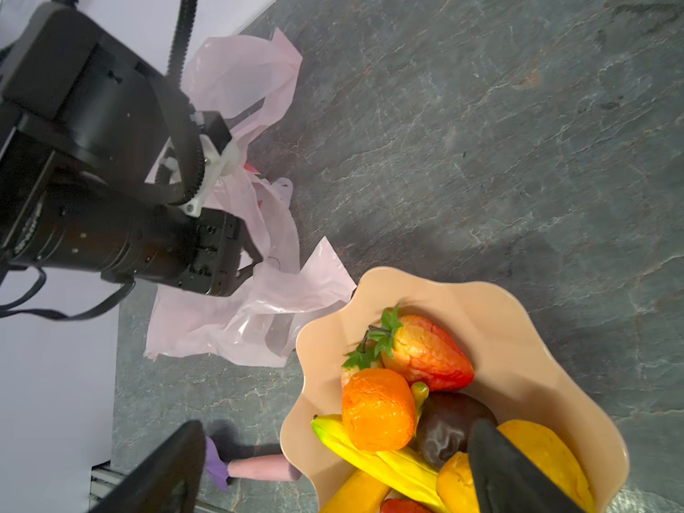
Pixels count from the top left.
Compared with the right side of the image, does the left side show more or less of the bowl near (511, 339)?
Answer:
Less
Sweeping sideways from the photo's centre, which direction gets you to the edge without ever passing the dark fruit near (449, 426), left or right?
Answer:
Left
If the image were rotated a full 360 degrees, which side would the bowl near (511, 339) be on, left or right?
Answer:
Right
